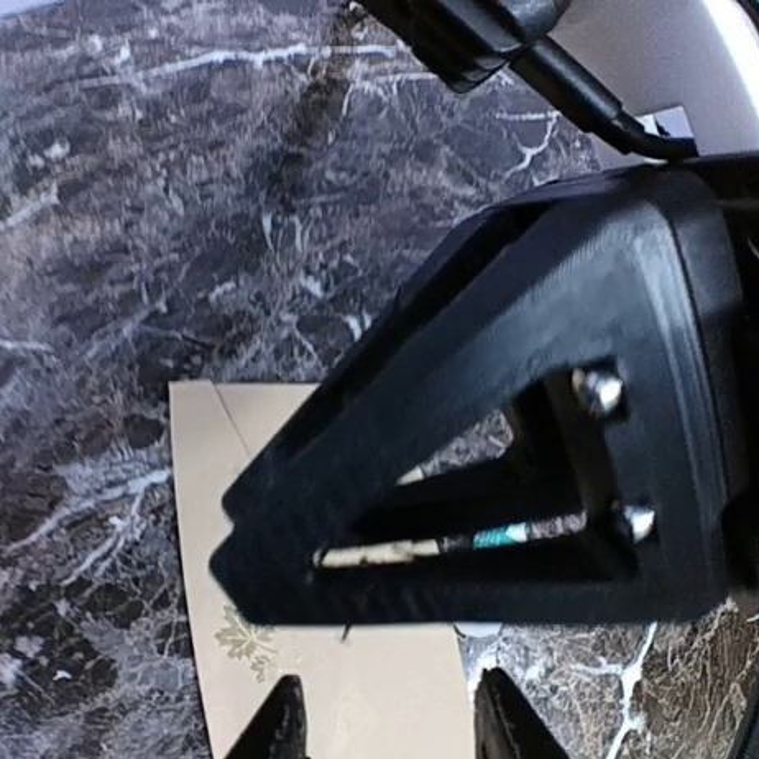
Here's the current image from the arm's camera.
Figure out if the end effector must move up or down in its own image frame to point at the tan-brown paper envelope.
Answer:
Down
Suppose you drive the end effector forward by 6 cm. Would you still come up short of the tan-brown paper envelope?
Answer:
Yes
